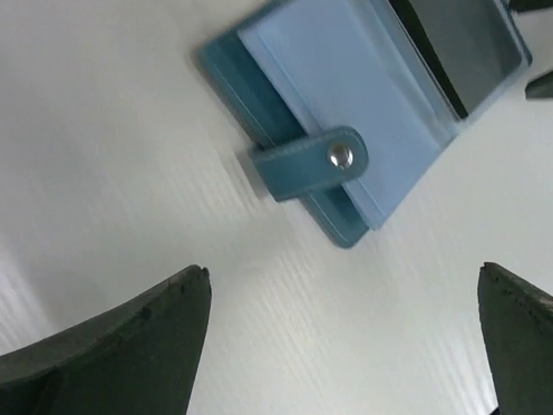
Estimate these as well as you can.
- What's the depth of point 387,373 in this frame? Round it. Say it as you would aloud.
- twenty-three centimetres
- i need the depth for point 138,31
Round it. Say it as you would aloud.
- eighteen centimetres
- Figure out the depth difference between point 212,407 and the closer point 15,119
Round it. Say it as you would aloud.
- three centimetres
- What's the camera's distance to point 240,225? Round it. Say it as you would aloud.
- twenty centimetres
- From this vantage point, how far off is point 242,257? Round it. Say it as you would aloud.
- twenty centimetres
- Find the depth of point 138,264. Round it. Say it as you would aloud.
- nineteen centimetres
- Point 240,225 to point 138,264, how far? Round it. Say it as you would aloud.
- four centimetres
